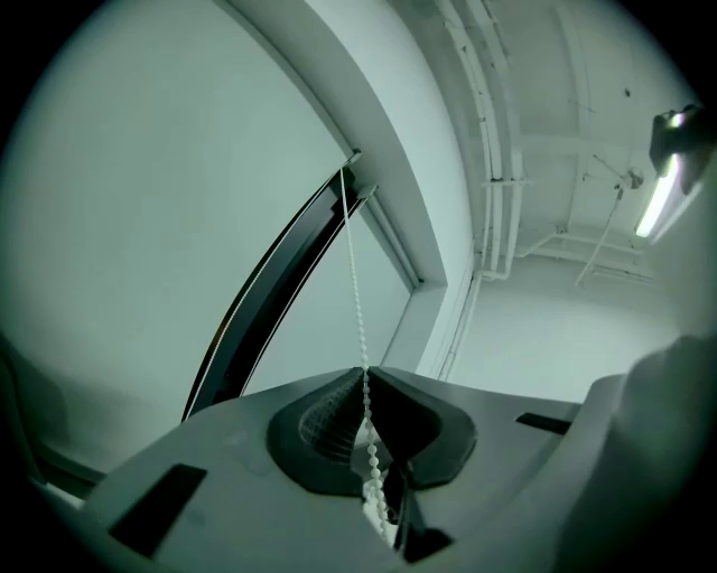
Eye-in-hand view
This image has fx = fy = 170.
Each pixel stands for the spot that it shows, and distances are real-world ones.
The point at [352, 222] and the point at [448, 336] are 1.46 m apart.
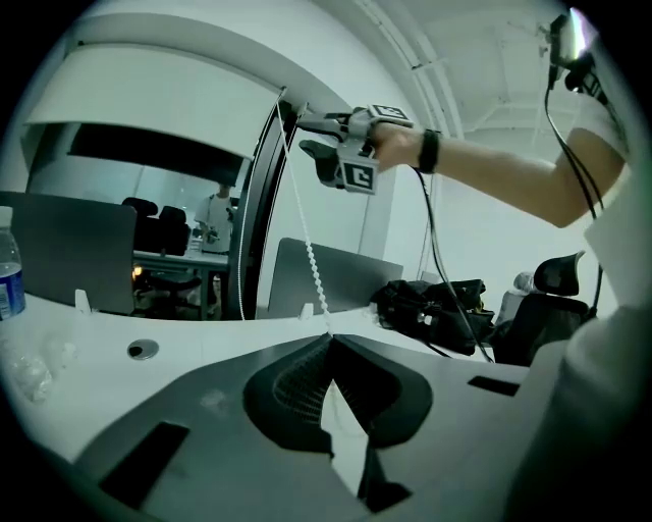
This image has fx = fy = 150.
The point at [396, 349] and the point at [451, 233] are 2.24 m apart.
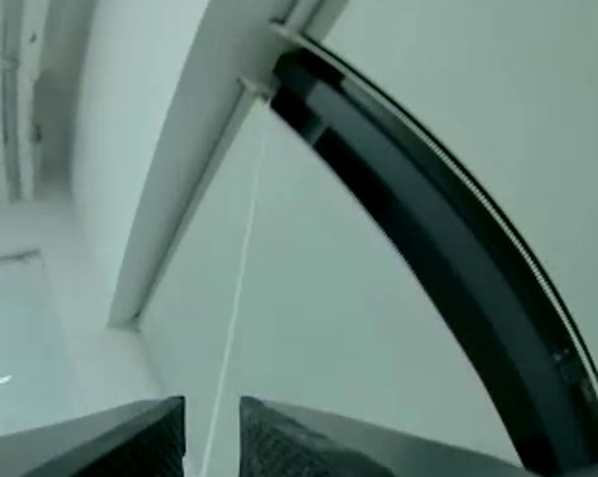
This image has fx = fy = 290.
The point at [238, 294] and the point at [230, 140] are 0.41 m apart.
